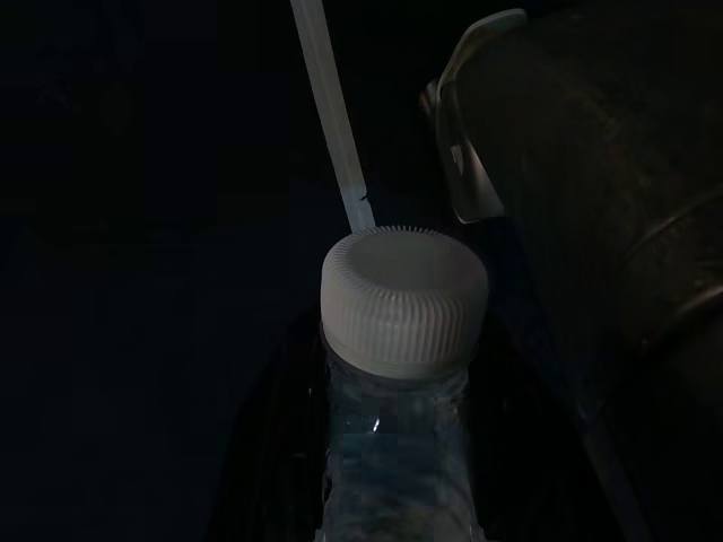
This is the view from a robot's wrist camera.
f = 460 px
The real width of the white ribbed cap is roughly 26mm.
